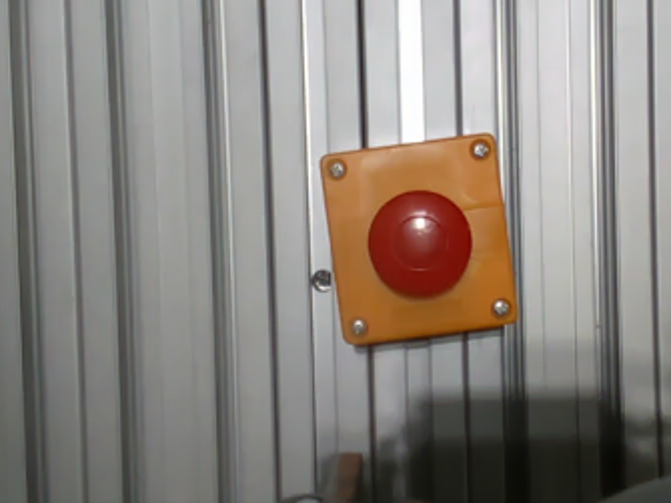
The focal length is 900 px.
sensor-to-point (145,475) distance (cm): 43.6
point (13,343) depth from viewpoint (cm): 43.8
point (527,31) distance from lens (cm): 41.7
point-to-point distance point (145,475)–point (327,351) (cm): 10.4
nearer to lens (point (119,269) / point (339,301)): point (339,301)
